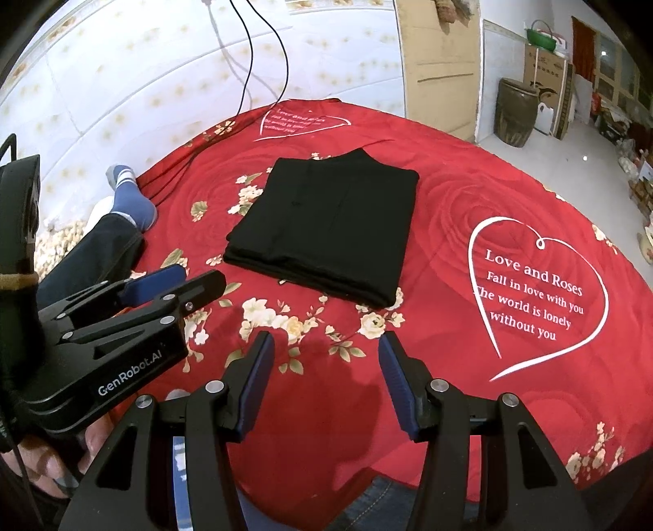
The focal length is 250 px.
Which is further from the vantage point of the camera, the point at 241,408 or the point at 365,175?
the point at 365,175

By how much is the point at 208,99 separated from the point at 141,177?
0.806 ft

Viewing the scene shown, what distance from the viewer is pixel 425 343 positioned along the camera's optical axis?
209 millimetres

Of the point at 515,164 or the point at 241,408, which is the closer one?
the point at 241,408

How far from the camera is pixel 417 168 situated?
1.096ft

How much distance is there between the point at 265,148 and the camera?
1.477 feet

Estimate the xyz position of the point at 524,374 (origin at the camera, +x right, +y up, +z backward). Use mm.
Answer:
(184, -92, -163)

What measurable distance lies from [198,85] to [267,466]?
0.695m

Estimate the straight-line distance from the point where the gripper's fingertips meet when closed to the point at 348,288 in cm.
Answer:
11.0

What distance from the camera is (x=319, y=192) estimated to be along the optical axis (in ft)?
1.005

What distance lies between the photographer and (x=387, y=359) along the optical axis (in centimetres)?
10.3

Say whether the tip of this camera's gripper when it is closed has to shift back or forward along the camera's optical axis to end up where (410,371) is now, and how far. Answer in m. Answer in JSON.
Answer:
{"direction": "back", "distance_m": 0.043}

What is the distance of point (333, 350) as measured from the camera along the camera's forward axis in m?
0.222

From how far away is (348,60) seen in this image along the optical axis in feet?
1.844

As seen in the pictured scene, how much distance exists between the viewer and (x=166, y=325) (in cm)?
8.4

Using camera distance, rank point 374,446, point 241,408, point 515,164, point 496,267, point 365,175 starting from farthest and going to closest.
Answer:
point 515,164 → point 365,175 → point 496,267 → point 374,446 → point 241,408

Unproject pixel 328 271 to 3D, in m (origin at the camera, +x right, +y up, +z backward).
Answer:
(0.004, 0.004, -0.237)

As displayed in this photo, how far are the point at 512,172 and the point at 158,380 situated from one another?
61.5cm

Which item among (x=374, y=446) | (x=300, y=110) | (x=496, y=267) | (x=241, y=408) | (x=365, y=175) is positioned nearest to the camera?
(x=241, y=408)

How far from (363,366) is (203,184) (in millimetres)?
428

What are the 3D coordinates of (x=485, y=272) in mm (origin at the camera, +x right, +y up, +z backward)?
(172, 3, -228)

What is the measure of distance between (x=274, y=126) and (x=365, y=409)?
1.861ft

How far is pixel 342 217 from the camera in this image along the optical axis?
0.275 m

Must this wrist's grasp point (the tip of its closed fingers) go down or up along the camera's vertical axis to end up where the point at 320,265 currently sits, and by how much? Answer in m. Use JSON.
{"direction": "up", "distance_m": 0.045}

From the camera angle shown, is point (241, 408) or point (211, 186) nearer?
point (241, 408)

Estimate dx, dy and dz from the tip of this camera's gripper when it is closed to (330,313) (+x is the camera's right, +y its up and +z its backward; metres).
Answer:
(0.005, -0.001, -0.114)

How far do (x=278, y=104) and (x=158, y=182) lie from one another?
356mm
